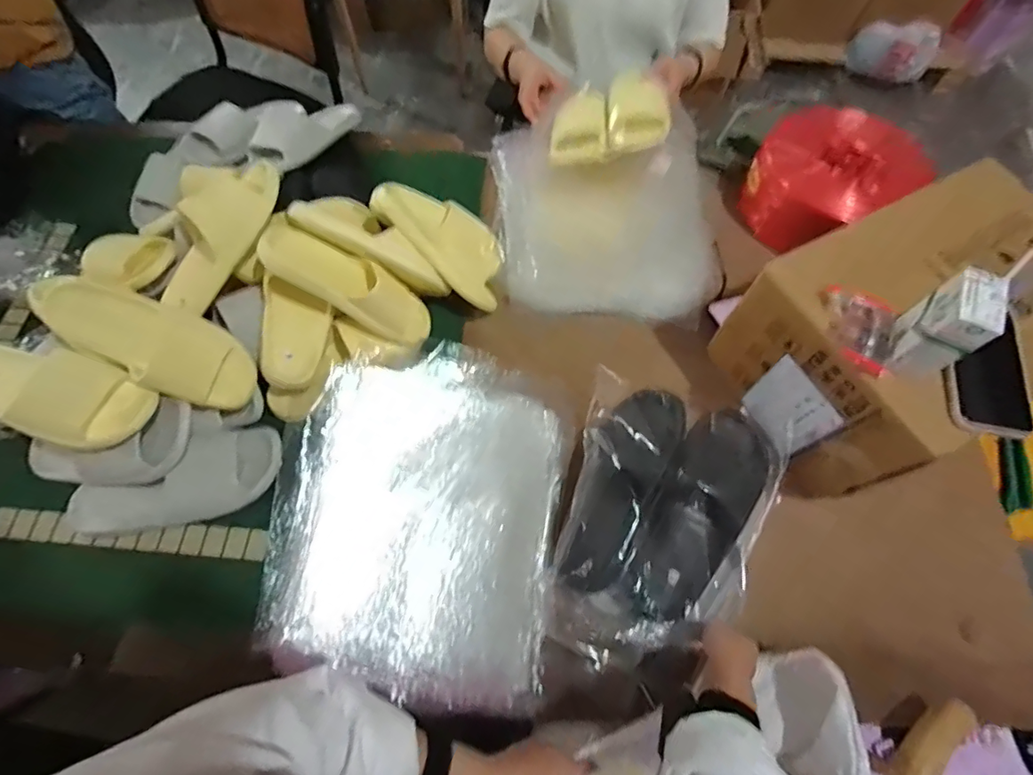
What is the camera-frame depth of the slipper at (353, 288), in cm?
75.4
